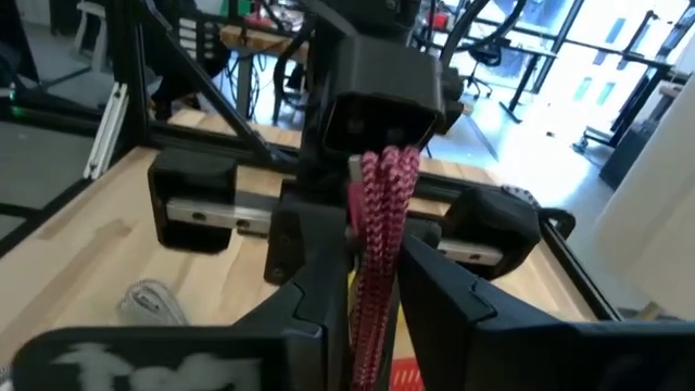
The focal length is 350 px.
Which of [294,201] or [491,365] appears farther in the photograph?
[294,201]

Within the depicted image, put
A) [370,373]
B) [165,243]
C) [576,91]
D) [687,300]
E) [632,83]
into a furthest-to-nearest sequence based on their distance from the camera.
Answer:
[576,91] → [632,83] → [687,300] → [165,243] → [370,373]

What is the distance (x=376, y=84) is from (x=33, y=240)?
1.516 ft

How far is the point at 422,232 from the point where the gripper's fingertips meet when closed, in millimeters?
47

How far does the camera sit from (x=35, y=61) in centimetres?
286.3

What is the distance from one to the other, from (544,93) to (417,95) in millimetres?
4952

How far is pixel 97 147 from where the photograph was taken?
52.8 centimetres

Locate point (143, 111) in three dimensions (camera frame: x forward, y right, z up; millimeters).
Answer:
(575, -331, 135)

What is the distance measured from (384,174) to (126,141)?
2.043 feet

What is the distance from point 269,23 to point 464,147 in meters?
2.081

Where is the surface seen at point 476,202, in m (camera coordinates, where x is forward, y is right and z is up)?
(0.171, 0.063, -0.004)

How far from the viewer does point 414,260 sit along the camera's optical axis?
93 millimetres

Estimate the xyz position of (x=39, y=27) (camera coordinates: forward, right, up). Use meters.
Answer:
(3.552, -3.106, 1.683)

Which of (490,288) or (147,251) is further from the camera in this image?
(147,251)

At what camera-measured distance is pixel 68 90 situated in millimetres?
2599

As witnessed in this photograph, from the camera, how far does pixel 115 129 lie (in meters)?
0.545

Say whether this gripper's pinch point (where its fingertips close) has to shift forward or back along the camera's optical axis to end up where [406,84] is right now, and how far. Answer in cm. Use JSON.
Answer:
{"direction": "forward", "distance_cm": 2.8}

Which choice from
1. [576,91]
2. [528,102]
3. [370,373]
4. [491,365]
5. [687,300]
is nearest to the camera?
[491,365]

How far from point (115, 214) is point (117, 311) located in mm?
162

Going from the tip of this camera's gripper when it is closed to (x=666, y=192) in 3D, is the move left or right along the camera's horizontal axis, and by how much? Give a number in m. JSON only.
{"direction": "right", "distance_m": 0.219}

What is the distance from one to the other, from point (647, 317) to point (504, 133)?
372.1 cm

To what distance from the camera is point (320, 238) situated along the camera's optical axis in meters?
0.144

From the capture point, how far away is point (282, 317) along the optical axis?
61mm

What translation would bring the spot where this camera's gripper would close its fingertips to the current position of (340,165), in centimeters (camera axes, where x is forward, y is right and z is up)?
(6.0, -1.3, 3.2)

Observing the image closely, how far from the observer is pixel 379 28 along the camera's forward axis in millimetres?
182

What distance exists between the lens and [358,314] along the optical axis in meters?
0.109

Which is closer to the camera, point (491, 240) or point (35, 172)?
point (491, 240)
